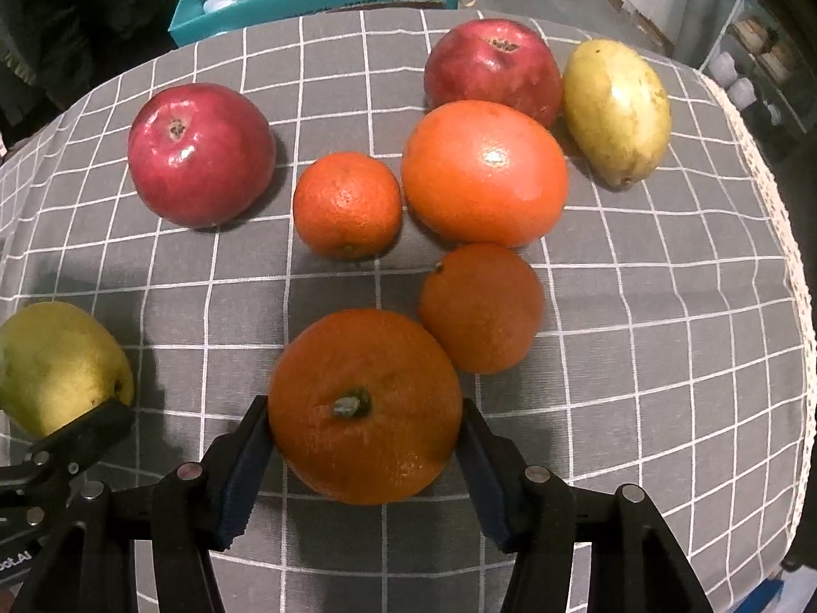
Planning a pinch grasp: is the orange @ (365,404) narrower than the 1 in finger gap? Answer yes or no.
no
